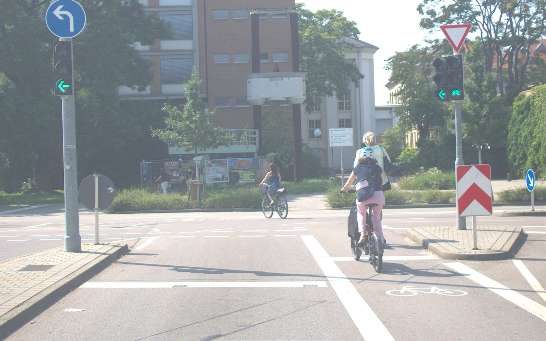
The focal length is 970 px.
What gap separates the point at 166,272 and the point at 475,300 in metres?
4.38

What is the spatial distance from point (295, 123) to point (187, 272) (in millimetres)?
55061

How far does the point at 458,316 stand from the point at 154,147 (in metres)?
52.1

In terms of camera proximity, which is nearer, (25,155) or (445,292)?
(445,292)

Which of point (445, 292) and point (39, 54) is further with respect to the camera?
point (39, 54)

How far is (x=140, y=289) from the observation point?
37.1ft

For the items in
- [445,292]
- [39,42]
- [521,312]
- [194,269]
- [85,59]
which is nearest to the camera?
[521,312]

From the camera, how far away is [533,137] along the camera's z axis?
201 feet

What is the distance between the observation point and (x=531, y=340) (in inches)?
322

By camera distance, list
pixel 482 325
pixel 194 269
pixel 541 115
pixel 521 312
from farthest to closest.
pixel 541 115 → pixel 194 269 → pixel 521 312 → pixel 482 325

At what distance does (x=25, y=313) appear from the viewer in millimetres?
8880

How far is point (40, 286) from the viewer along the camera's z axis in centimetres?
1072

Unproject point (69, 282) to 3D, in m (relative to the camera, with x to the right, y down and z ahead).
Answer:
(-2.29, 1.31, 11.10)

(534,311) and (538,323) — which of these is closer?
(538,323)

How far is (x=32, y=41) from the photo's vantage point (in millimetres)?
51337

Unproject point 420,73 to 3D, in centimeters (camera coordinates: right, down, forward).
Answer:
(1173, -730, 7670)

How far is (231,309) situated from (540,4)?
59.5 meters

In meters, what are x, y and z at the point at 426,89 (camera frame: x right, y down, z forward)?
(12.28, -6.12, 76.82)

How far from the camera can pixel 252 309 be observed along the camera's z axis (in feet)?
32.2

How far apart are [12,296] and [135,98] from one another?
181ft

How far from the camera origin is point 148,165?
60.7 meters

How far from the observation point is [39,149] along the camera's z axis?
2067 inches

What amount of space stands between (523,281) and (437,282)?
1102 mm
